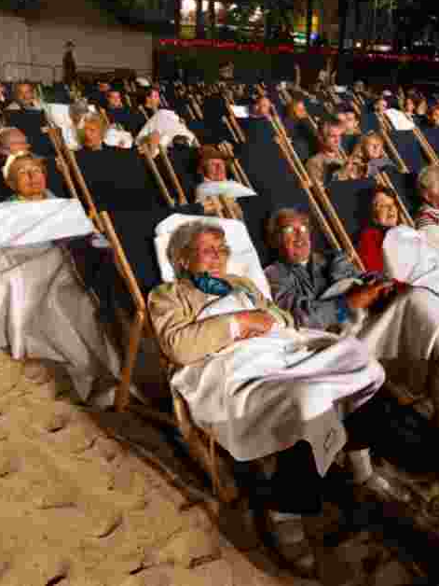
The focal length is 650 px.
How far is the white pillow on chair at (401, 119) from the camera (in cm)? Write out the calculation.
Endpoints: (391, 107), (407, 131)
Actual size ≈ 33.8 cm
Apparent size = √((407 − 391)² + (131 − 107)²) = 29 px
Distance from the camera = focal length × actual size / apparent size = 650 × 33.8 / 29 = 757.6 cm
